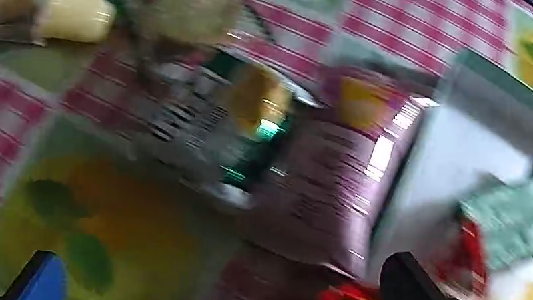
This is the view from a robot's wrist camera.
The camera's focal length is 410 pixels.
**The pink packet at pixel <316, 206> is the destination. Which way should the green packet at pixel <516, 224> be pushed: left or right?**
left

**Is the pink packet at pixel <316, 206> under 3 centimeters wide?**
No

